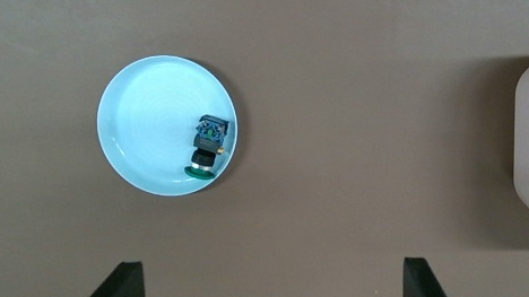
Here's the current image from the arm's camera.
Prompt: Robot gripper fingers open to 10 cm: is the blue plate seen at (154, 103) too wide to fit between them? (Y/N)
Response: Y

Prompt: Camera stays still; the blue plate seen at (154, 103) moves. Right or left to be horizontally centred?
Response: right

